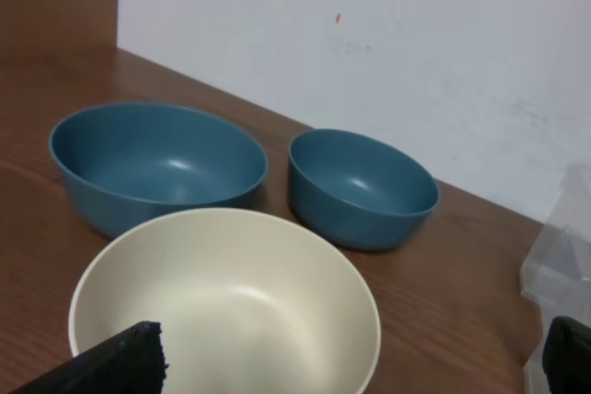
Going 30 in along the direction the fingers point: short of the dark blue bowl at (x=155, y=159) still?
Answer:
no
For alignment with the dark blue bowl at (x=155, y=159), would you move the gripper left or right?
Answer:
left
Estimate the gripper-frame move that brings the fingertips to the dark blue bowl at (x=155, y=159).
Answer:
7.7 in left, 2.8 in down and 12.4 in forward
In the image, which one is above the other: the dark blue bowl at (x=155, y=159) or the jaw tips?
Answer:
the dark blue bowl at (x=155, y=159)
